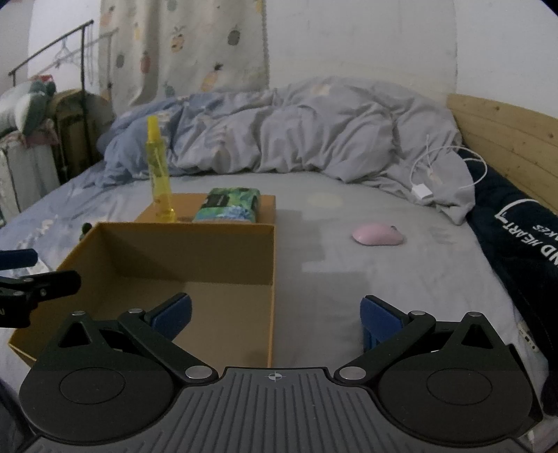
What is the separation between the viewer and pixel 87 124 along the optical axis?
3.959 feet

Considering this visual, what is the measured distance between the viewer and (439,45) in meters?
0.922

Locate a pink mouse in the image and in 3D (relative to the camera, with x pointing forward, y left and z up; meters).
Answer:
(378, 234), at (0.513, -0.212, -0.002)

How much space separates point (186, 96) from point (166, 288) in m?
1.148

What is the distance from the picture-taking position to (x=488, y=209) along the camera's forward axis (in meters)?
0.549

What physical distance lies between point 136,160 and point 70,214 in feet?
1.037

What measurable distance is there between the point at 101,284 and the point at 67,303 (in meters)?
0.091

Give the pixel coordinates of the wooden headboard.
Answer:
(506, 136)

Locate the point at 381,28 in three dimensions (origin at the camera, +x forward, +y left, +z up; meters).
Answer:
(0.951, -0.542, 1.053)

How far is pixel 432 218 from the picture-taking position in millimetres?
627

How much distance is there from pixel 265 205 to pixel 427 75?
4.065ft

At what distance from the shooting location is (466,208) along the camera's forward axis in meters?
0.603

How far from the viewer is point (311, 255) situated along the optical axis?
1.604 feet

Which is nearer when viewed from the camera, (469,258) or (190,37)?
(469,258)

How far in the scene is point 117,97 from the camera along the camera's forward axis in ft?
4.088

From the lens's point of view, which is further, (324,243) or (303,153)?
(303,153)

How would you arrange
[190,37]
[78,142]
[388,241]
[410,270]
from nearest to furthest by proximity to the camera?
[410,270] → [388,241] → [190,37] → [78,142]

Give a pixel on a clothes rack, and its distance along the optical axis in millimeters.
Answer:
[83,64], 990 millimeters

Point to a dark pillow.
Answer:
(516, 223)

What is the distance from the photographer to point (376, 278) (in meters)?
0.429

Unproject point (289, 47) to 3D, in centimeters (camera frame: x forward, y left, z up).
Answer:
(107.7, -6.9, 94.0)
